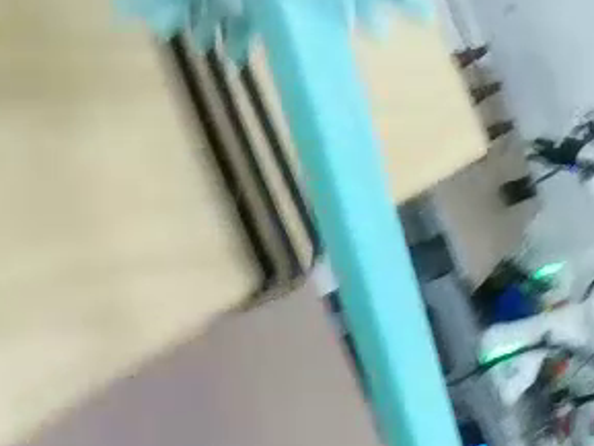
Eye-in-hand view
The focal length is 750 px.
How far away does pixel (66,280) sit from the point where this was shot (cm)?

roughly 21.2 centimeters

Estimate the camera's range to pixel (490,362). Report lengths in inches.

roughly 72.5 inches

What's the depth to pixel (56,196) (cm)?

roughly 22.0 centimeters

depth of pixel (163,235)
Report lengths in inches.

roughly 10.0 inches

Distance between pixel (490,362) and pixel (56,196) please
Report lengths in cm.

roughly 175.7 centimeters

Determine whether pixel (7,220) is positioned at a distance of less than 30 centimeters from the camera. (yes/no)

yes

